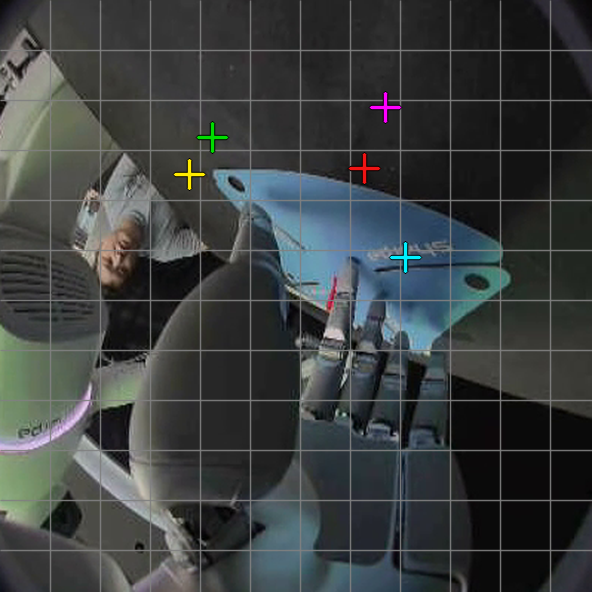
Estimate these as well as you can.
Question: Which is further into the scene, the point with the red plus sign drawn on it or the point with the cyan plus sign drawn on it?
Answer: The point with the cyan plus sign drawn on it.

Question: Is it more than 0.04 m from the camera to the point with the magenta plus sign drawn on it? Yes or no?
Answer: Yes.

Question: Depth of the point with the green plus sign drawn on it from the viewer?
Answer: 0.10 m.

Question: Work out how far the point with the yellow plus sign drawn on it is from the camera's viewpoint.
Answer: 0.17 m.

